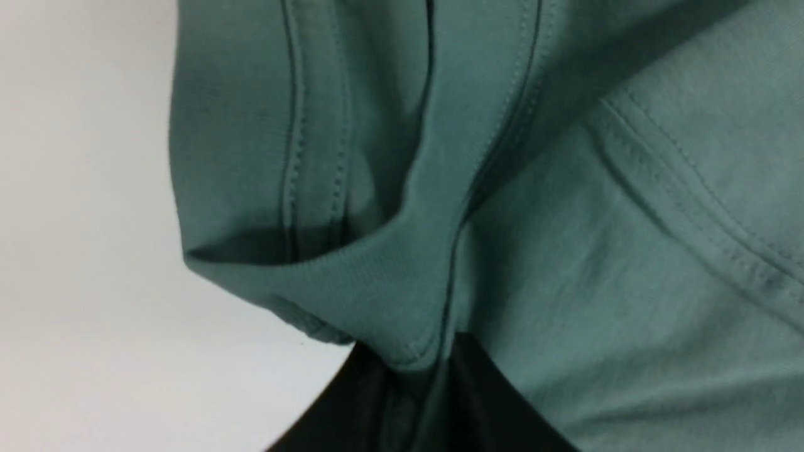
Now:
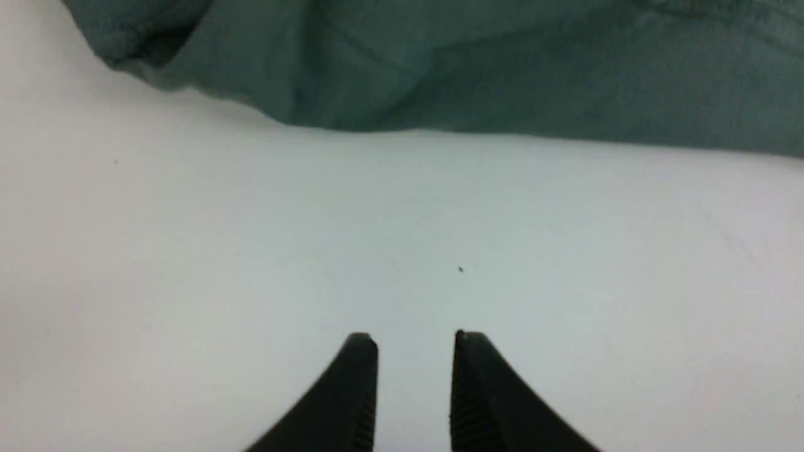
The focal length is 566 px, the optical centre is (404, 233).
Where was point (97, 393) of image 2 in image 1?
out of view
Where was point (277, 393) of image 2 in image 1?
out of view
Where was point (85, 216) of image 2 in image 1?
[282, 385]
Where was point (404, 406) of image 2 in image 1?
out of view
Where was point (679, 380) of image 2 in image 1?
out of view
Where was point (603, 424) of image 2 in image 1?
out of view
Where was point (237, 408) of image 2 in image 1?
out of view
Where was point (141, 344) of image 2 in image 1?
out of view
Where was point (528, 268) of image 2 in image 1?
out of view
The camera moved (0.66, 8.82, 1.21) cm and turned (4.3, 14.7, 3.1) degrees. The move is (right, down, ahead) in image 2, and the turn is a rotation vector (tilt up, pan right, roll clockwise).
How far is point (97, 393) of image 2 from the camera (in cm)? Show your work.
Same point in image 1: out of view, so can't triangulate
Depth by eye: about 22.6 cm
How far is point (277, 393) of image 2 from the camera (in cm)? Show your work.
Same point in image 1: out of view, so can't triangulate
Depth by eye: about 22.1 cm
